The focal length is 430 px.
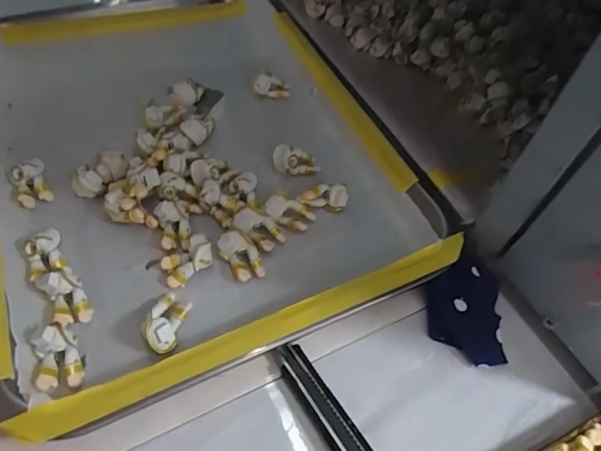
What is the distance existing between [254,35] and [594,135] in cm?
28.9

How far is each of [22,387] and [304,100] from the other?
270 millimetres

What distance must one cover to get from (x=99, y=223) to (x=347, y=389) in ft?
0.569

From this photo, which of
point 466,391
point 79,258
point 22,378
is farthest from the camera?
point 79,258

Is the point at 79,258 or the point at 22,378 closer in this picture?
the point at 22,378

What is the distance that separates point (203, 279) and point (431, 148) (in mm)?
185

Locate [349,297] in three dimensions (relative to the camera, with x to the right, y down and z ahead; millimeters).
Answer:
(26, 38, 228)

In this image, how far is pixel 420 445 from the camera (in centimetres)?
20.6

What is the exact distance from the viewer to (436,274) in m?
0.242

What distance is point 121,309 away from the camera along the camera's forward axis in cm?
23.4

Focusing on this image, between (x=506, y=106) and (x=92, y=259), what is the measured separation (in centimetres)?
29.6

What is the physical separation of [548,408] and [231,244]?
7.31 inches

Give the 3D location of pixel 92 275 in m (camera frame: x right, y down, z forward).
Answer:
(-0.117, 0.028, 0.243)

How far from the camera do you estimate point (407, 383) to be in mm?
225

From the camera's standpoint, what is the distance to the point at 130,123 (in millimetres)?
387

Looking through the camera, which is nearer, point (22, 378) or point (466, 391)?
point (22, 378)

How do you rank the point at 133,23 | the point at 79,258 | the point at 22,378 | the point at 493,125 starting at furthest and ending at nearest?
the point at 133,23 → the point at 493,125 → the point at 79,258 → the point at 22,378

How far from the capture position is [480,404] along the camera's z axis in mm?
219

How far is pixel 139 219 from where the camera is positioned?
24.8 centimetres

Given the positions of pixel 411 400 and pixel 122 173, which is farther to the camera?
pixel 122 173

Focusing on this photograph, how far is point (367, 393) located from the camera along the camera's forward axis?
220 millimetres

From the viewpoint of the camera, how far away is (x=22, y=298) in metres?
0.231

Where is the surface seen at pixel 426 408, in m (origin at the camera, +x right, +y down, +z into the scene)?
(0.064, 0.092, 0.217)
